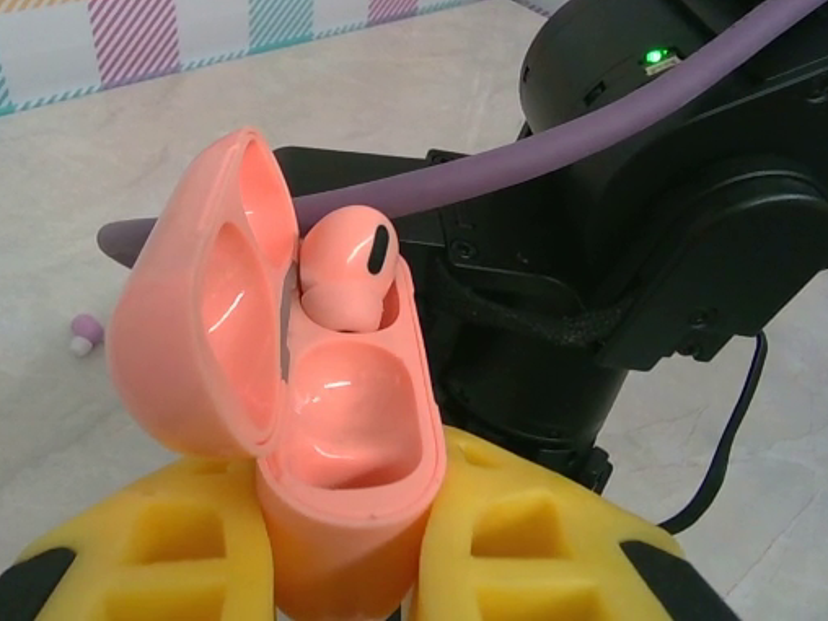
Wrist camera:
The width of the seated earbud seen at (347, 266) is 1.5 centimeters.
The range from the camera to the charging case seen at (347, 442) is 7.7 centimeters.
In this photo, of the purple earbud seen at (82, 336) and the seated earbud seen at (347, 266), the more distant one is the purple earbud.
